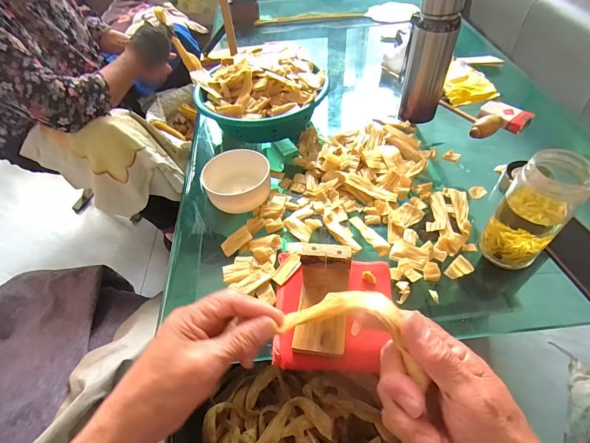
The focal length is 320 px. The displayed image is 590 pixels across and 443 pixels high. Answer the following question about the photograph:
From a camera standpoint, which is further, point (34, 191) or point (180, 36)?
point (34, 191)

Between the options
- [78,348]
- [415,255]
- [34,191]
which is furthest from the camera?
[34,191]

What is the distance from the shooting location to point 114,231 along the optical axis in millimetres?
1121

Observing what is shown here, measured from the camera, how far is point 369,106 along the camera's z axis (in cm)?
110.7

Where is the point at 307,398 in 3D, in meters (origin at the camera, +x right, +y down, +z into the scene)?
(0.019, 0.264, 0.484)

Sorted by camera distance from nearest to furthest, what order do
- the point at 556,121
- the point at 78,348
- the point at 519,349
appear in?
the point at 78,348, the point at 556,121, the point at 519,349

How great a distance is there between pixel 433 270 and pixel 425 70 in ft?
1.243

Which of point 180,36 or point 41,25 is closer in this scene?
point 41,25

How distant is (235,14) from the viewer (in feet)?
3.482

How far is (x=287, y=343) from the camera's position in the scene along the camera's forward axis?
385 millimetres

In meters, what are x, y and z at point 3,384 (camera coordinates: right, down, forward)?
(-0.532, 0.297, 0.592)

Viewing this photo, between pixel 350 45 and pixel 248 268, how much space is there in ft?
2.826

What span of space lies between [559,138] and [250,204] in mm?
666

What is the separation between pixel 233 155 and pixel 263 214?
11.5cm

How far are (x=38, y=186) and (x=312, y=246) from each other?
1.315 m

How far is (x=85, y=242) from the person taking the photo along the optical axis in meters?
1.083

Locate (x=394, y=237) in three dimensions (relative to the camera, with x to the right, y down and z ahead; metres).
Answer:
(0.148, 0.025, 0.483)

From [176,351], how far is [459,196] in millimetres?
468

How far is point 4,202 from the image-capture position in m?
1.293

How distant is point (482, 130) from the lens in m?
0.592

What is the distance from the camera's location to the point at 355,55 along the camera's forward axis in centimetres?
103.1

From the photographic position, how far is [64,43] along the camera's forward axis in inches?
28.98

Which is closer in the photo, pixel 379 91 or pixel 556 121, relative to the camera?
pixel 556 121
